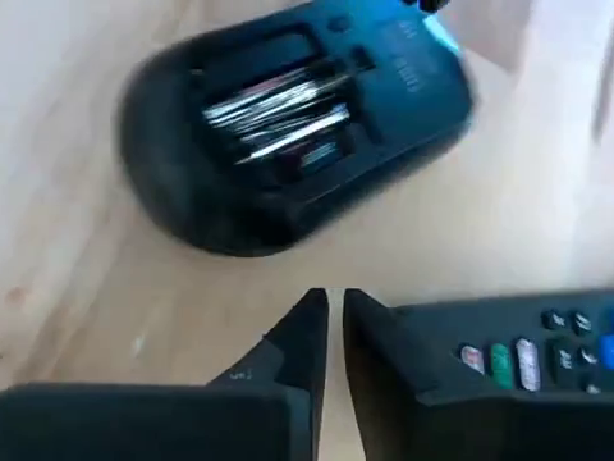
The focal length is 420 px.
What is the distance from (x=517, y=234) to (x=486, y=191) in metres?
0.020

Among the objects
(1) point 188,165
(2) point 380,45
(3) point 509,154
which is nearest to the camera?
(1) point 188,165

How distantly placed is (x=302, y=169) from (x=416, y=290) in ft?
0.213

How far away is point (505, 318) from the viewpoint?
0.428ft

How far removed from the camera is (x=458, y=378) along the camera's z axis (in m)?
0.062

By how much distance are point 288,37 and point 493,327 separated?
104mm

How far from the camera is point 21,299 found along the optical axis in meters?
0.105

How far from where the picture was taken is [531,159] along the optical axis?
0.166 meters

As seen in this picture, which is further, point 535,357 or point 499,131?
point 499,131

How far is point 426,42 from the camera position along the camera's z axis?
0.123 m

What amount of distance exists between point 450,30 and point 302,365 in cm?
15.2

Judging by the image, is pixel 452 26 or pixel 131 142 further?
pixel 452 26

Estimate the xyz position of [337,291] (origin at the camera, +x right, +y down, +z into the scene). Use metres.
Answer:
(0.009, 0.019, 0.132)

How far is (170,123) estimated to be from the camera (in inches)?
3.76

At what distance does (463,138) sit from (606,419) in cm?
13.7

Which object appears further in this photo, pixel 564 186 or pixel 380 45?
pixel 564 186

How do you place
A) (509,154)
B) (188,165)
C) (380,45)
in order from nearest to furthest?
(188,165) < (380,45) < (509,154)

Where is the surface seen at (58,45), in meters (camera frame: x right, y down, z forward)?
(-0.072, -0.054, 0.118)

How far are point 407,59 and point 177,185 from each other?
75 mm

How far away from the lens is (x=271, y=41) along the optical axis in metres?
0.108

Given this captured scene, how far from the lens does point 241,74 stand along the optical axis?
102mm

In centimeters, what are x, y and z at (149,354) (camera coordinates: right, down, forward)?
(-4.4, 3.4, 11.3)

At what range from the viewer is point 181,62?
0.099m
